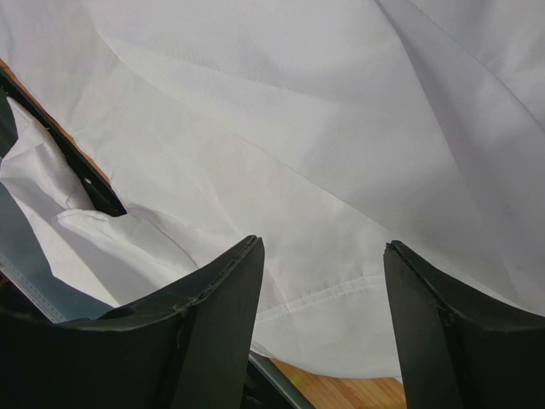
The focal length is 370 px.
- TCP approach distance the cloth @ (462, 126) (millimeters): 47
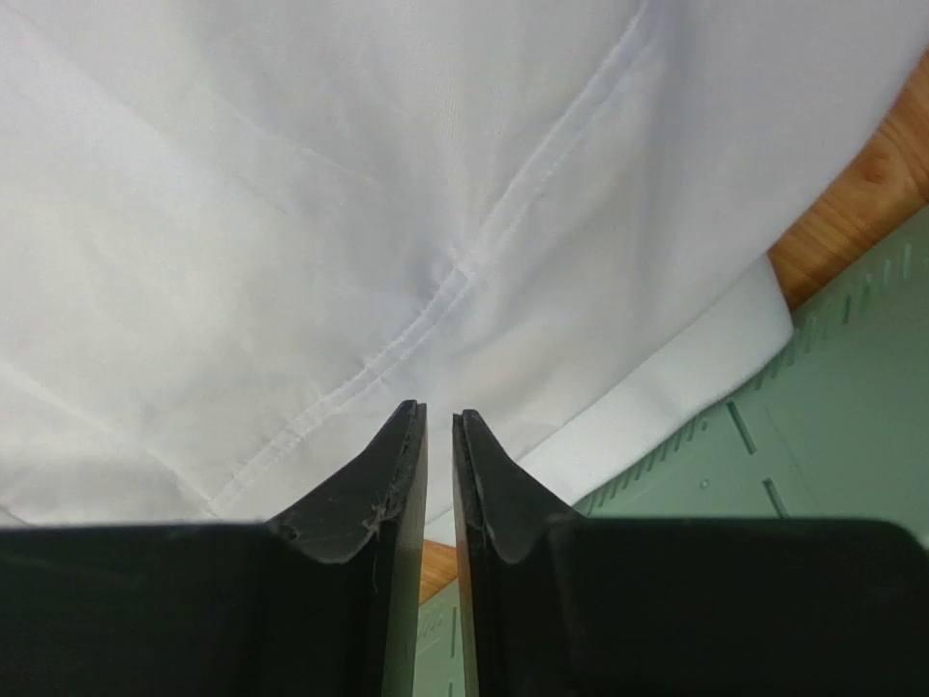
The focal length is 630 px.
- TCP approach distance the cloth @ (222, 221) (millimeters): 80
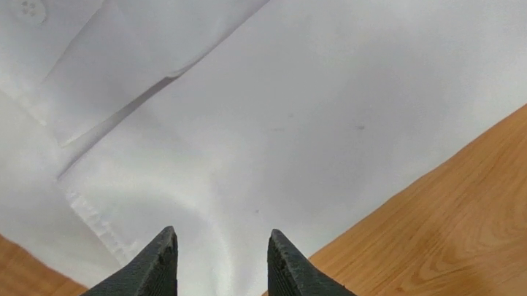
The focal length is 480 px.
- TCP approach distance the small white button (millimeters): 75
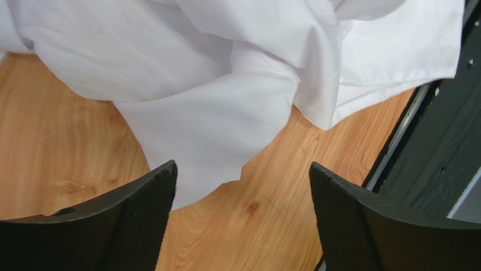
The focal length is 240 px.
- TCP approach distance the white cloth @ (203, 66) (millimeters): 99
